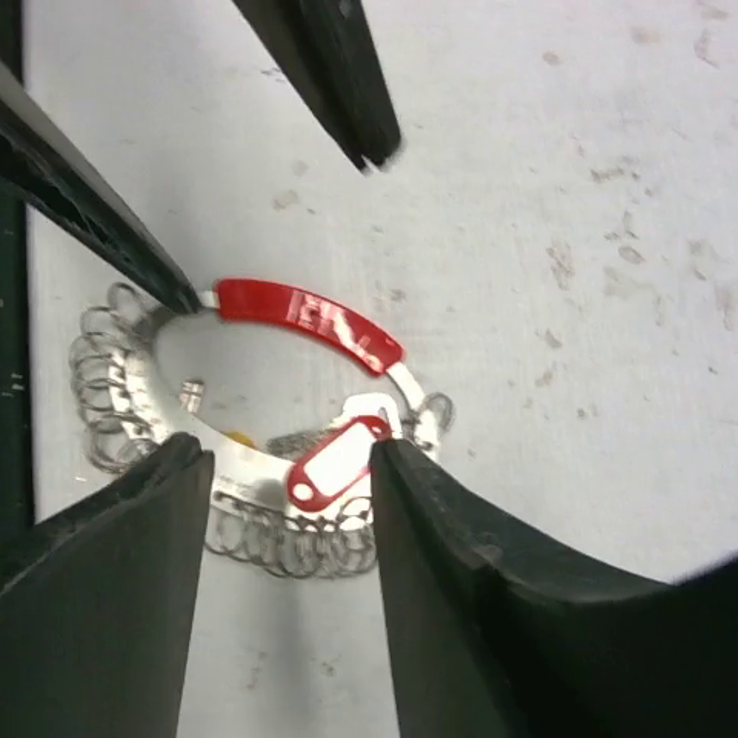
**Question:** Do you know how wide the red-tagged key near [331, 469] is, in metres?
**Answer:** 0.021 meters

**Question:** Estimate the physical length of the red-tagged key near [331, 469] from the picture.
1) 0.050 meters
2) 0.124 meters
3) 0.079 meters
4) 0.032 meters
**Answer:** 1) 0.050 meters

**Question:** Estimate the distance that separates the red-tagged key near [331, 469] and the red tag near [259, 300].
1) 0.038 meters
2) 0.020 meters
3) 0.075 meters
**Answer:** 3) 0.075 meters

